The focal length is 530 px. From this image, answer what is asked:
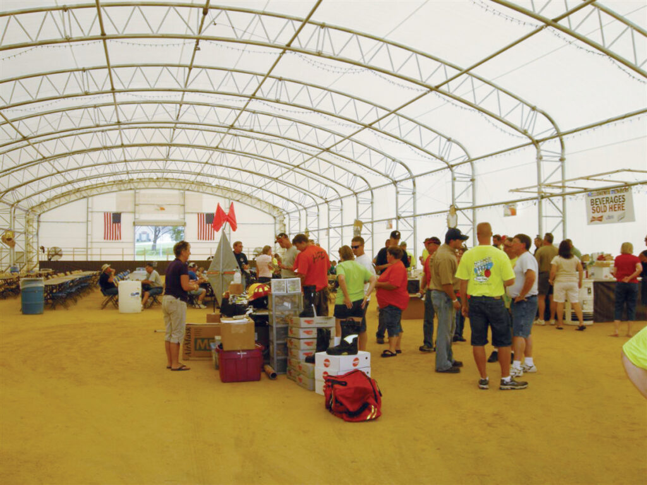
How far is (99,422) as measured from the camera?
4141 mm

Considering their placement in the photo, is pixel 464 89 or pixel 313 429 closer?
pixel 313 429

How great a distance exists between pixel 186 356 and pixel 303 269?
193 centimetres

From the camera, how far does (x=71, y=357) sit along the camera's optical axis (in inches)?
275

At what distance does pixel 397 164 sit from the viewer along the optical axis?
20984mm

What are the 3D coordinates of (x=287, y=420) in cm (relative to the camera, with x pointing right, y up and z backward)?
(-28, -139, -415)

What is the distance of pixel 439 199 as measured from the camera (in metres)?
19.4

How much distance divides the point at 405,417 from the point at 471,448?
0.79 metres

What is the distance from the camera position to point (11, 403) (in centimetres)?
466

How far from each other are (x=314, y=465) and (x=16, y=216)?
3265cm

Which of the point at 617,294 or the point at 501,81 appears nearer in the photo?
the point at 617,294

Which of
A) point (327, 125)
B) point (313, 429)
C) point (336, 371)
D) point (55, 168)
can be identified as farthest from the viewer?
point (55, 168)

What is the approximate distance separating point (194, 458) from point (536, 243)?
27.0 feet

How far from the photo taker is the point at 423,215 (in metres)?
20.2

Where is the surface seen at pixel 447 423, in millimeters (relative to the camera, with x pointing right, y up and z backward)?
(937, -1373, -4043)

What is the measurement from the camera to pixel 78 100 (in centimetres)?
1708

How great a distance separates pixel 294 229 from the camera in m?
34.7

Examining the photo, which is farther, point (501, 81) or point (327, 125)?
point (327, 125)

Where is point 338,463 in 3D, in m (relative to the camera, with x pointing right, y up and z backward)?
(0.09, -1.35, -3.26)

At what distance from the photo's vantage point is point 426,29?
11195 millimetres

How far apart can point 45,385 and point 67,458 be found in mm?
2323

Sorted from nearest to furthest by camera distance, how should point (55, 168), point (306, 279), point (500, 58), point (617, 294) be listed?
point (306, 279) < point (617, 294) < point (500, 58) < point (55, 168)

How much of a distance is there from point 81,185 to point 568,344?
3035cm
